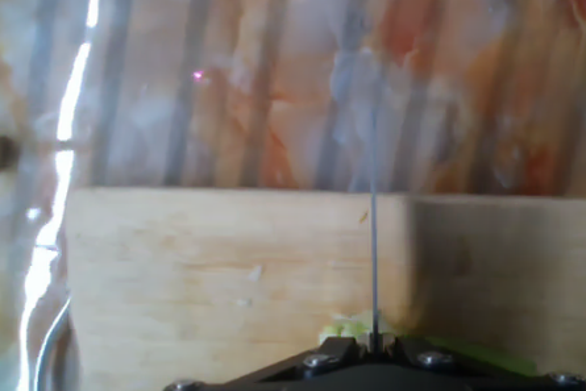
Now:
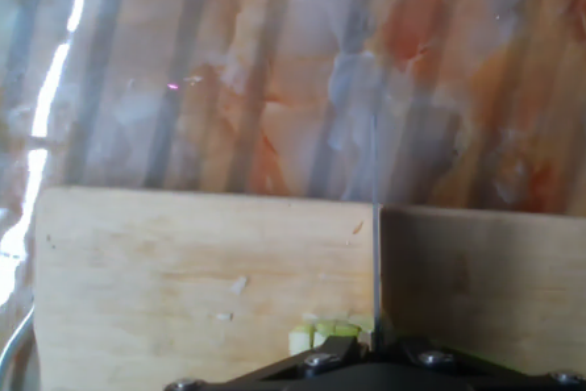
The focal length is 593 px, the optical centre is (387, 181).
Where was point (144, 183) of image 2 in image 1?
[163, 182]
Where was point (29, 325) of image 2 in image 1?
[67, 315]
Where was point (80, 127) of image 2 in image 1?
[102, 131]
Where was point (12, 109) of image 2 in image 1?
[38, 118]
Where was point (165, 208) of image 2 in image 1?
[182, 208]
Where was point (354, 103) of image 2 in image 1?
[356, 98]
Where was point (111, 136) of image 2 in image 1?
[130, 138]
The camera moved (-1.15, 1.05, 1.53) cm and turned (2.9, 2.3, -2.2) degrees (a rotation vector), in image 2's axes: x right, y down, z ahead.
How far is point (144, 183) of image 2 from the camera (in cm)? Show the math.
Match in image 1: (163, 182)
Lens distortion: small
With the camera's turn undone = (163, 182) rotated by (-2.9, -2.3, 2.2) degrees = (135, 203)
Parallax in y = 203 - 183 = 20 px
Pixels from centre = 203 - 181 = 22 px
Depth = (focal length × move down - pixels from centre × move ahead) / parallax = (593 × 1.05 - 22 × 1.53) / 20 = (622.65 - 33.66) / 20 = 588.99 / 20 = 29.4 cm
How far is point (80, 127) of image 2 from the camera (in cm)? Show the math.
Match in image 1: (102, 131)
Lens distortion: small
With the camera's turn undone = (102, 131) rotated by (-2.9, -2.3, 2.2) degrees = (75, 149)
Parallax in y = 149 - 127 = 22 px
Pixels from centre = 149 - 181 = -32 px
Depth = (focal length × move down - pixels from centre × move ahead) / parallax = (593 × 1.05 - (-32) × 1.53) / 22 = (622.65 - (-48.96)) / 22 = 671.61 / 22 = 30.5 cm
